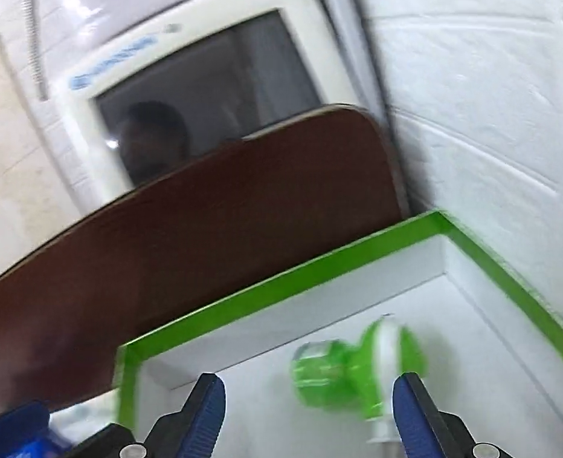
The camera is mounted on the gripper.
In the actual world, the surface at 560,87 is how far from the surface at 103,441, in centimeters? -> Just about 22.6cm.
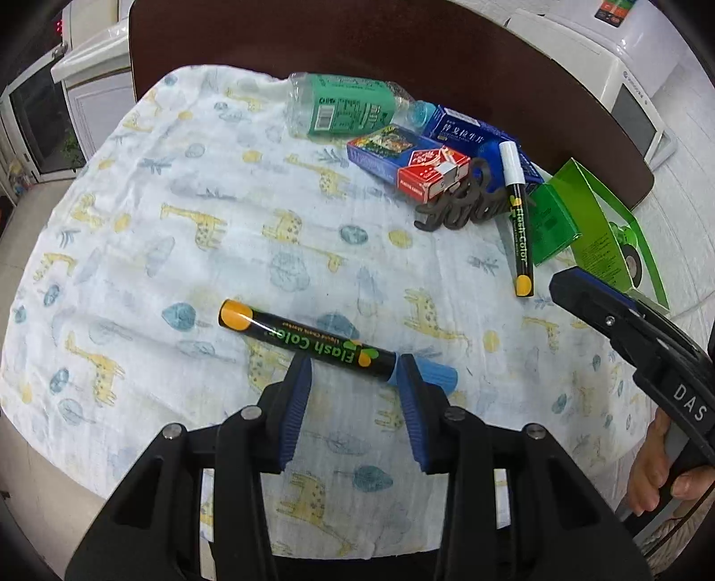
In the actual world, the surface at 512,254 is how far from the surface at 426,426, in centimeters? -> Just about 21.3cm.
